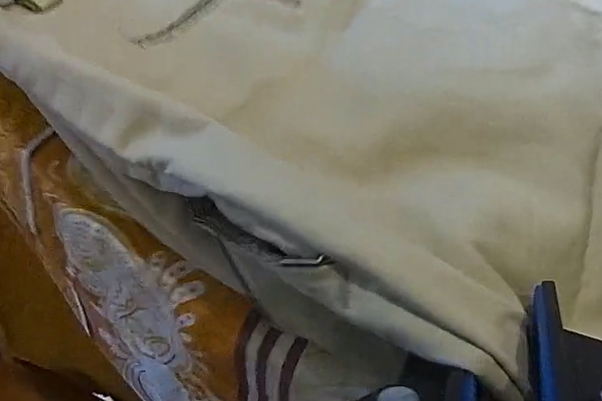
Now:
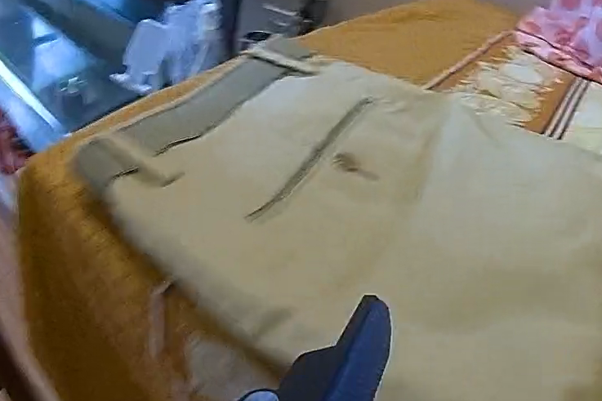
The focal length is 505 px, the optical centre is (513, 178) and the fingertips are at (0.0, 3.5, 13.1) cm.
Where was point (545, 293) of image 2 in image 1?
[503, 137]
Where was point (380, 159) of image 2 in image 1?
out of view
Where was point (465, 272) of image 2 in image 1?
[404, 107]
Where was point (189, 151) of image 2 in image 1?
out of view
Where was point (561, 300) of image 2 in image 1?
[524, 147]
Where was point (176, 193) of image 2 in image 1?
[53, 19]
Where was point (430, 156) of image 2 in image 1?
out of view
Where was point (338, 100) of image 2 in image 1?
out of view
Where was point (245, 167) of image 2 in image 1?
out of view
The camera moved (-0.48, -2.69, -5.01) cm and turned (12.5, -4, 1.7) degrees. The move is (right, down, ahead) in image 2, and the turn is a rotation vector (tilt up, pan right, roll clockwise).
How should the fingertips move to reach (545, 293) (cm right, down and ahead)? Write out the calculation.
Same point in image 1: (503, 137)
Lens distortion: small
With the camera's turn undone = (503, 137) rotated by (-12.5, 4, -1.7) degrees = (539, 248)
Parallax in y = 248 − 293 = -45 px
Pixels from centre = 248 − 178 = 70 px
Depth = (focal length × move down − pixels from centre × move ahead) / parallax = (505 × (-2.69) − 70 × (-5.01)) / (-45) = (-1358.45 − (-350.7)) / (-45) = -1007.75 / (-45) = 22.4 cm
Right of the camera = (x − centre x) × depth / focal length = (545 − 513) × 22.4 / 505 = 1.4 cm
Down from the camera = (y − centre y) × depth / focal length = (293 − 178) × 22.4 / 505 = 5.1 cm
Offset = (right, down, depth) − fingertips = (1.4, 5.1, 22.4) − (0.0, 3.5, 13.1) = (1.4, 1.6, 9.3) cm
Would the fingertips close on that exact spot? no
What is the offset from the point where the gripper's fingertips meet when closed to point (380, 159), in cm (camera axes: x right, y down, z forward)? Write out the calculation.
Same point in image 1: out of view, so can't triangulate
Depth by eye ≈ 26.3 cm
Right of the camera ≈ -7.1 cm
Down from the camera ≈ -1.0 cm
Offset = (right, down, depth) − fingertips = (-7.1, -1.0, 26.3) − (0.0, 3.5, 13.1) = (-7.1, -4.5, 13.2) cm
Would the fingertips close on that exact spot? no
